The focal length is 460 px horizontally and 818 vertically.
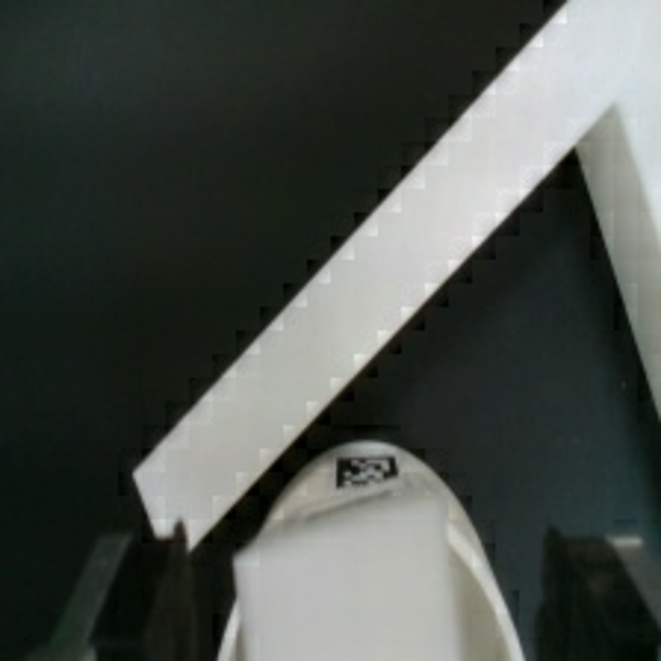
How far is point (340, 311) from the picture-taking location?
0.137 meters

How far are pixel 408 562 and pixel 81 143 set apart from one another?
0.489 ft

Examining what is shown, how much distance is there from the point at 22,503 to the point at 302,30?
14.3 cm

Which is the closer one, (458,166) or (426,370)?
(458,166)

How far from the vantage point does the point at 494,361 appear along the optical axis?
166mm

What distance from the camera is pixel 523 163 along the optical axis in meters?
0.133

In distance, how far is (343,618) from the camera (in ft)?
0.265

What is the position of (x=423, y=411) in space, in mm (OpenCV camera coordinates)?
(32, 18, 168)

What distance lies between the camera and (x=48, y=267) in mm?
171

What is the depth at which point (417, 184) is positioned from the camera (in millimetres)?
135

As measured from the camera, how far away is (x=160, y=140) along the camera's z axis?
167 mm

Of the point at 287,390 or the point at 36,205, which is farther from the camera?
the point at 36,205

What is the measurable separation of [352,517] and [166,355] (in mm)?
111

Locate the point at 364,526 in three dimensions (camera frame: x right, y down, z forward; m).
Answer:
(0.005, 0.020, 0.081)

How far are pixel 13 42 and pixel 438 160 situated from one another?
0.153m

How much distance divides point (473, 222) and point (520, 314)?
0.139 ft

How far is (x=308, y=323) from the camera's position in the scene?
0.137 m

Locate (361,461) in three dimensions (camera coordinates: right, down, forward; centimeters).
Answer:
(0.9, 2.6, 15.8)

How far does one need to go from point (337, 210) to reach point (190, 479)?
71mm

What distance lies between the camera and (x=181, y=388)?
0.171 m

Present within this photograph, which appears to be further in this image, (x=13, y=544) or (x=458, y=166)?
(x=13, y=544)
